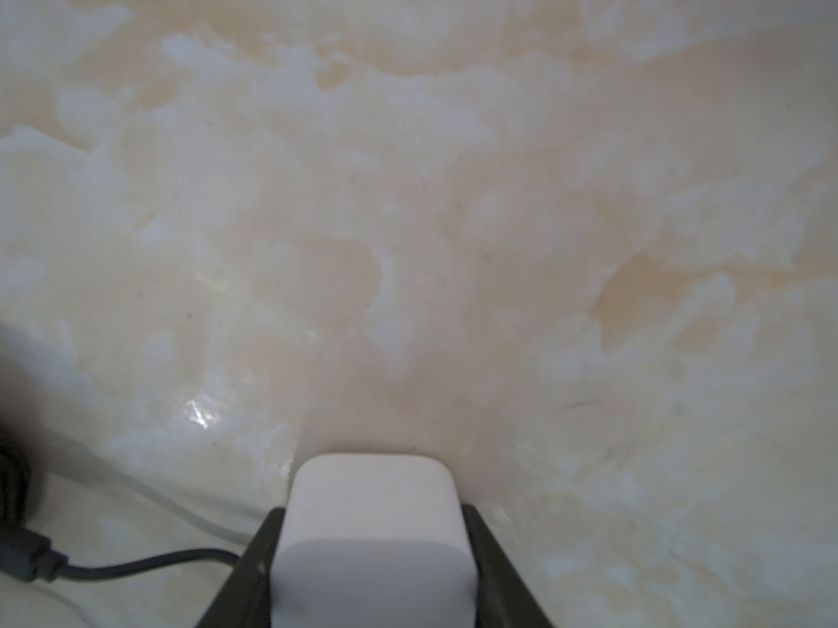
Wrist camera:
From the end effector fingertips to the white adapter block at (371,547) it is 2.9 centimeters.
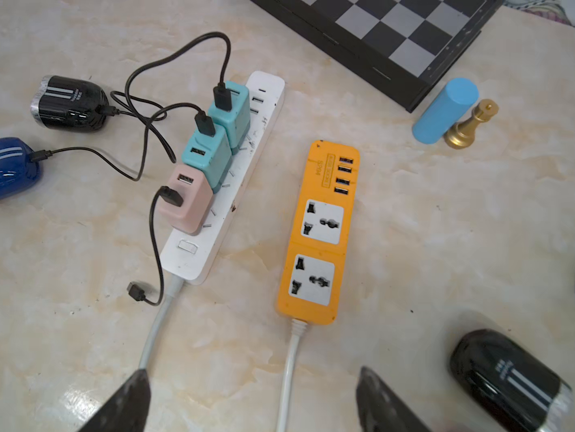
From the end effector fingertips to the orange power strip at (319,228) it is 16.6 centimeters.
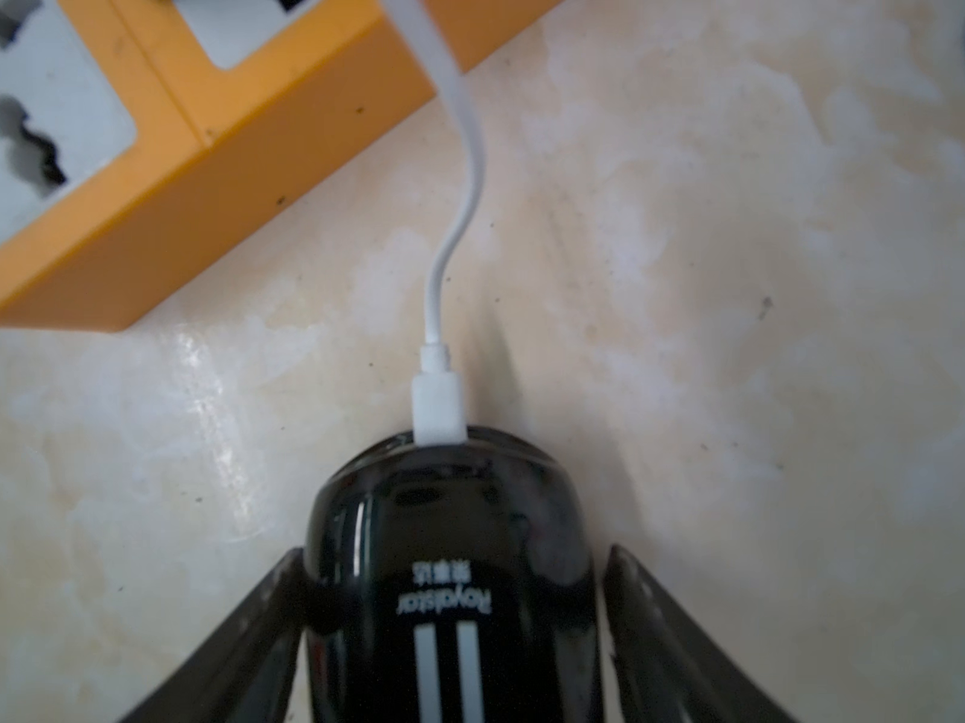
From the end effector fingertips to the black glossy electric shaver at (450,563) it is 2.8 centimeters.
